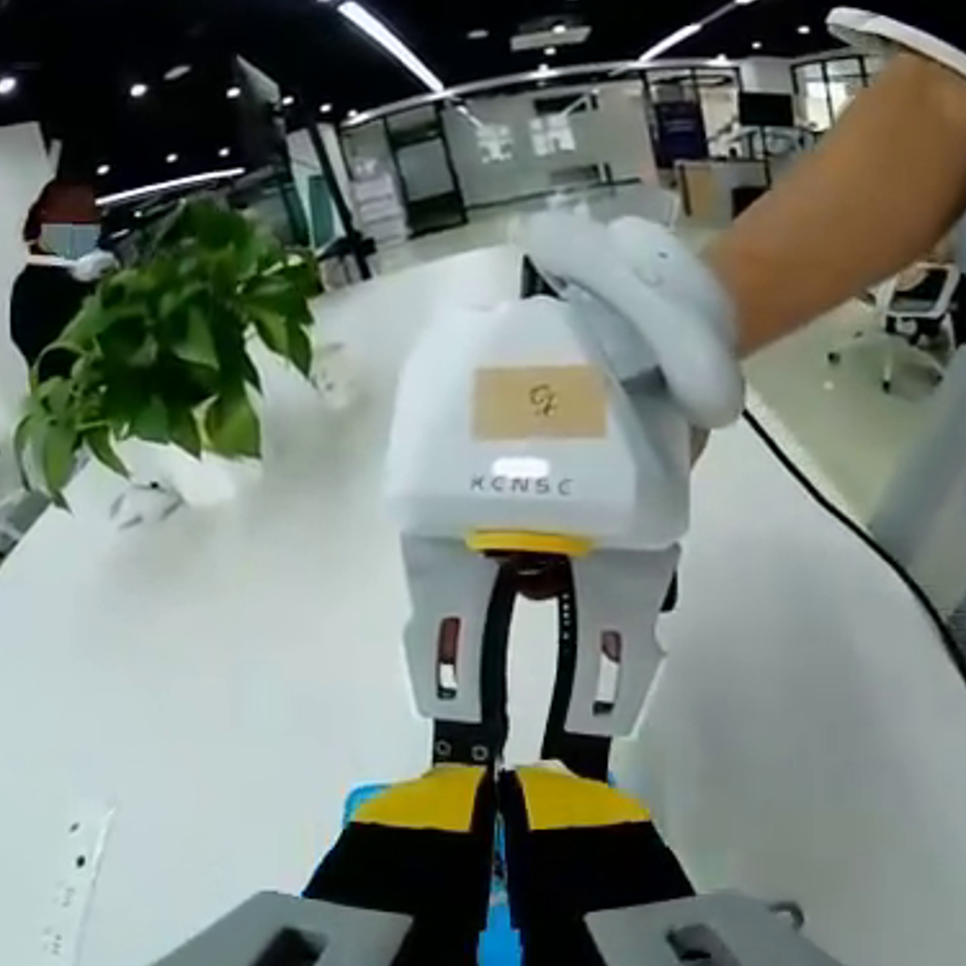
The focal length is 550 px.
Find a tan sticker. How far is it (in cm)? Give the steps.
Position in the image: (521, 403)
Edges: (475, 403), (606, 403)
Apparent size = 606 - 475 = 131 px
Physical size: about 2.5 cm
Depth = focal length * physical size / apparent size = 550 * 2.5 / 131 = 10.5 cm
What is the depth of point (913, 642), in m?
0.260
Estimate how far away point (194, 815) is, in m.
0.276
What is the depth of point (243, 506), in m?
0.574
